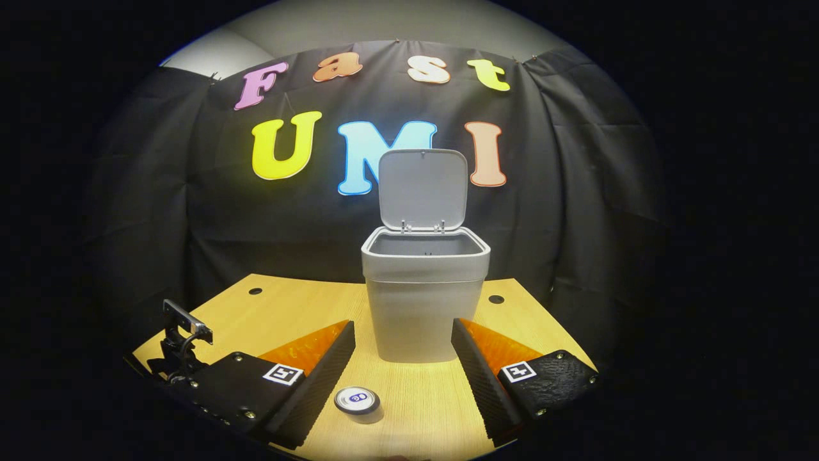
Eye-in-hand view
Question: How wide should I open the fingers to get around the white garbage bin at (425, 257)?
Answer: 7.1 in

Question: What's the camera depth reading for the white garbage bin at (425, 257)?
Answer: 10.5 in

